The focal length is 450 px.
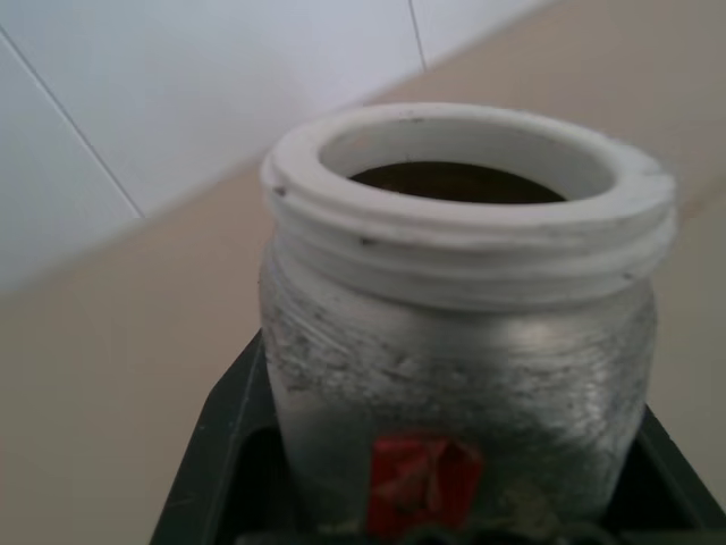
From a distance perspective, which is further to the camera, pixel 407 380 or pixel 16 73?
pixel 16 73

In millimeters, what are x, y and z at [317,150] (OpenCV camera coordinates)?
(-6, -17, 60)

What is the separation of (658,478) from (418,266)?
0.147 ft

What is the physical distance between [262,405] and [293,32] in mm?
519

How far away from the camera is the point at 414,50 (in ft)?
1.85

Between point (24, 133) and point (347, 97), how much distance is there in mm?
341

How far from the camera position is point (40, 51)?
39.9 centimetres

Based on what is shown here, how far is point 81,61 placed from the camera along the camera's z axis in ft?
1.36

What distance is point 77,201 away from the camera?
461 millimetres

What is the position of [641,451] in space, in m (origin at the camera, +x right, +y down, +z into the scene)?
(0.040, 0.025, 0.063)

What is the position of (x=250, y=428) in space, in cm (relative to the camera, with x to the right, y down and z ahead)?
(-1.5, 2.1, 6.1)

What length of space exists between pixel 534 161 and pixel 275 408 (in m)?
0.05

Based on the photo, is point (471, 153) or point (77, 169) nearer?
point (471, 153)

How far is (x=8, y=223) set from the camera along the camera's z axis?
0.44m

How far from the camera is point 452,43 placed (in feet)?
1.92

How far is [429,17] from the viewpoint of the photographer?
55.7 cm

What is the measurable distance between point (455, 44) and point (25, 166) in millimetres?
519

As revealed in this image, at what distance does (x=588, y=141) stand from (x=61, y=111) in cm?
50.5

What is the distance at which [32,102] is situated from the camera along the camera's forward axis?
41.1 centimetres

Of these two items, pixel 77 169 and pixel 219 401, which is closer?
pixel 219 401

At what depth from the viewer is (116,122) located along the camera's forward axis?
447 millimetres
